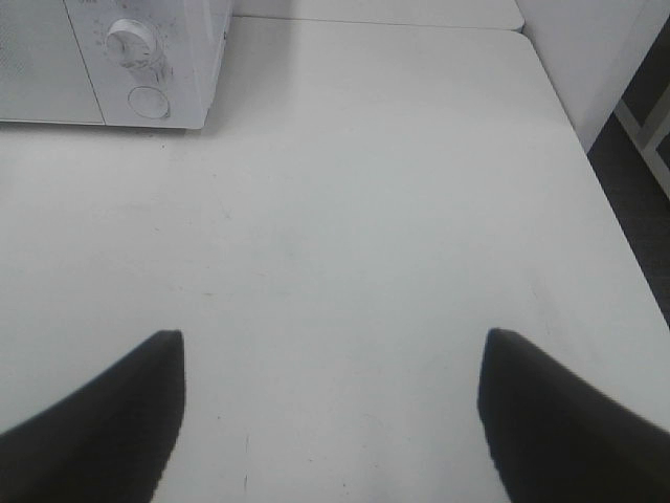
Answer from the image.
up or down in the picture so the gripper points at the microwave at <85, 62>
(a) up
(b) down
a
Give the distance from the end effector fingertips to the round door button at <150, 104>.
(a) 16.8 inches
(b) 36.3 inches
(c) 78.8 inches
(d) 7.7 inches
a
Tell me the sideways offset of the microwave at <85, 62> relative to the end effector.
(a) right: 8.0 inches
(b) left: 8.0 inches
b
What's the approach distance from the fingertips to the microwave at <85, 62>?
(a) 65.0 inches
(b) 14.7 inches
(c) 39.6 inches
(d) 24.1 inches
b
